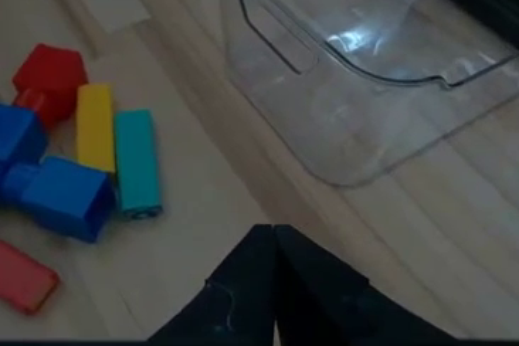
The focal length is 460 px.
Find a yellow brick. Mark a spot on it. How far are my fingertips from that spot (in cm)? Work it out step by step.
Where the fingertips would meet: at (275, 242), depth ≈ 10.9 cm
Yellow brick: at (95, 97), depth ≈ 31.0 cm
Forward = object depth − fingertip depth = 31.0 − 10.9 = 20.1 cm
Right of the fingertips ≈ -10.1 cm
Down from the fingertips ≈ -6.3 cm
Straight-line distance = √(forward² + right² + down²) = √(20.1² + (-10.1)² + (-6.3)²) = 23.4 cm
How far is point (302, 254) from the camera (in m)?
0.086
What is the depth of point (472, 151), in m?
0.321
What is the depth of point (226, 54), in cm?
36.4
